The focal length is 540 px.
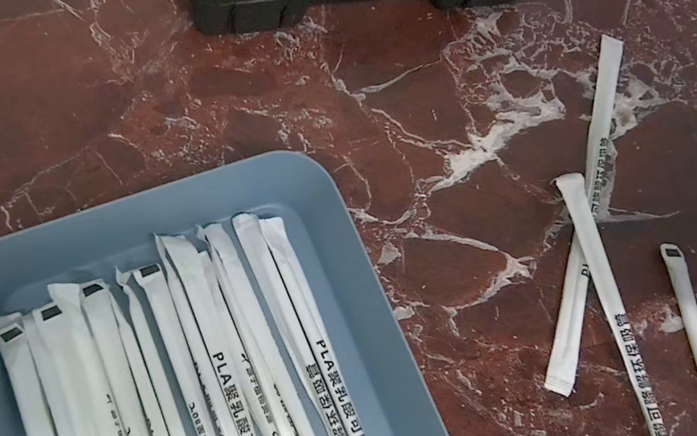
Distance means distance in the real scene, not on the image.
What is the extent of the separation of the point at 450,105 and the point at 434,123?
1.8 centimetres

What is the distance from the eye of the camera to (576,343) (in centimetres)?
32.0

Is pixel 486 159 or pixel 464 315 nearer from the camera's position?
pixel 464 315

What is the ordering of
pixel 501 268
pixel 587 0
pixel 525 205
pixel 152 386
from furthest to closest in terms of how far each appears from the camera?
pixel 587 0, pixel 525 205, pixel 501 268, pixel 152 386

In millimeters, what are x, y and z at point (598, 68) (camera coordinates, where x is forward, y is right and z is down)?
(404, 155, -90)

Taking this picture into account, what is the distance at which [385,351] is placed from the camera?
264 mm

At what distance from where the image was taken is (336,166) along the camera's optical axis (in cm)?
32.6

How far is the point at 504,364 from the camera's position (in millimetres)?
307

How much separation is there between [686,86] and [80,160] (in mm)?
393

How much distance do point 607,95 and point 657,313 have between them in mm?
133

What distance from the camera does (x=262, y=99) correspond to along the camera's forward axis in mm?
329

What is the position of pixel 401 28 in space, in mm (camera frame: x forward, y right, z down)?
(379, 29, -115)

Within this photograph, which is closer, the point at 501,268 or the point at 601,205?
the point at 501,268

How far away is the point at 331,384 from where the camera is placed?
0.269m

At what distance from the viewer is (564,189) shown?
34.6cm

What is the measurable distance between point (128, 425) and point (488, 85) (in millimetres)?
290

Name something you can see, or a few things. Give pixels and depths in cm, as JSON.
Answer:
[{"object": "blue-grey storage box", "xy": [136, 226], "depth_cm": 25.6}]

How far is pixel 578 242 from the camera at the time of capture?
1.134 ft
